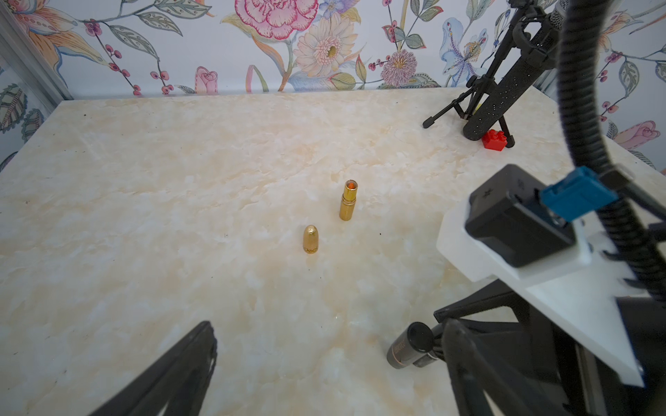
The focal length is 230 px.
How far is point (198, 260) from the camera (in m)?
0.272
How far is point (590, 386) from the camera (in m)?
0.097
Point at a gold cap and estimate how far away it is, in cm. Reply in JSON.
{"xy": [310, 239], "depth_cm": 27.2}
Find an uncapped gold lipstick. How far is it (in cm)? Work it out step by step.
Location: (348, 201)
Opposite edges: (345, 221), (352, 179)
Size in the image = √((352 − 345)² + (221 − 179)²) = 43 px
Physical size ≈ 5.8 cm
Depth = focal length × physical size ÷ size in the image = 230 × 5.8 ÷ 43 = 31.0 cm
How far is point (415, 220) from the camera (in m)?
0.334
